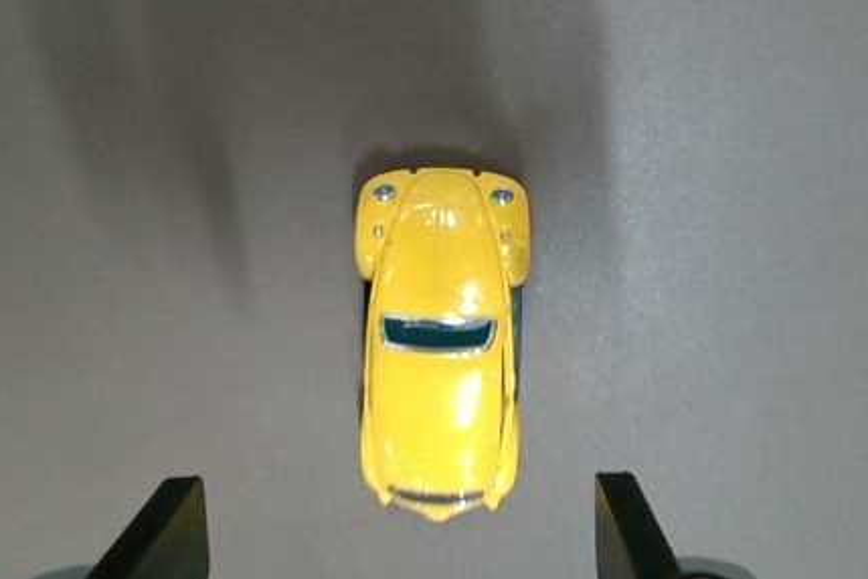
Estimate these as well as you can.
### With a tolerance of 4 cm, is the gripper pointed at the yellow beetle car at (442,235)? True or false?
False

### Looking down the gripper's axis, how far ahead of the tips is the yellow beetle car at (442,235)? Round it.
0.04 m

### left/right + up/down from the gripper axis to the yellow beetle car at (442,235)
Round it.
Right by 0.01 m; up by 0.05 m

